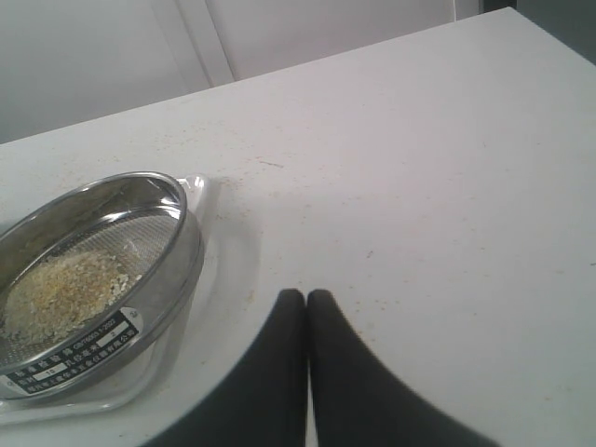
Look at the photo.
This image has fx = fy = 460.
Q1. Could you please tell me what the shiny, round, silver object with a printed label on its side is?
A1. A metal sieve

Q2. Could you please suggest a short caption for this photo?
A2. A metal sieve of grainy material on a pale work surface.

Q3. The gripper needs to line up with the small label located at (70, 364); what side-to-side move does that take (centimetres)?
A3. 13.3 cm left

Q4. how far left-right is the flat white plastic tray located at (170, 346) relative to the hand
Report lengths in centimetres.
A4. 8.4 cm left

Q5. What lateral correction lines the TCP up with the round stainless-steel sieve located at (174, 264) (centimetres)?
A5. 8.3 cm left

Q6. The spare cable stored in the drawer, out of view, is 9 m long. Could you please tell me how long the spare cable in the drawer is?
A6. 9 m

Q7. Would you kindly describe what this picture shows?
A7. A round metal sieve holding tan, grainy material sits on a white tray at the left of a mostly bare pale surface, with a dark pointed shape in the foreground.

